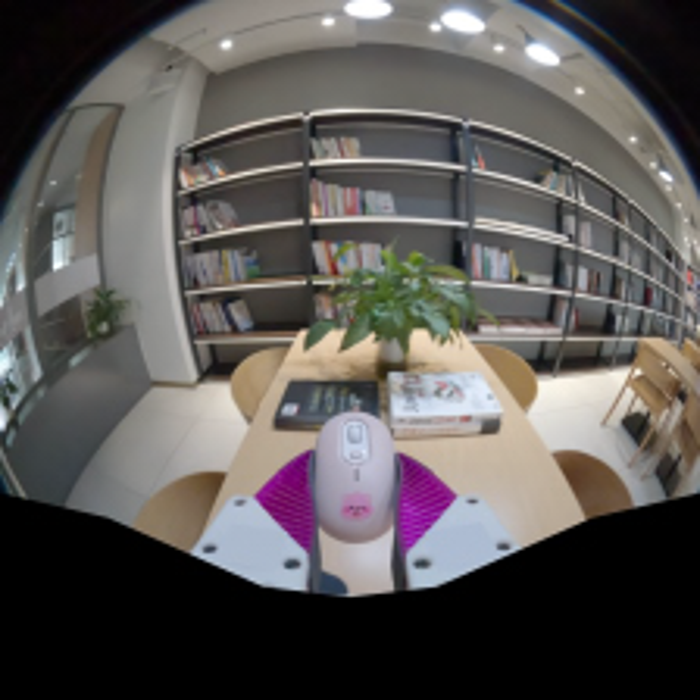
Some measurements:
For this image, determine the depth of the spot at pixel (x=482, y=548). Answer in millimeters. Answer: 62 mm
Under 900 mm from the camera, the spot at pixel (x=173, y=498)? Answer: Yes
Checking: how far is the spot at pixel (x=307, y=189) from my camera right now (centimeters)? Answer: 157.4 cm
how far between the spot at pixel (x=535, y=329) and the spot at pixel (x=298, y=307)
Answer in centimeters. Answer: 203.9 cm
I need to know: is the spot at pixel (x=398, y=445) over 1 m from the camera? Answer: No
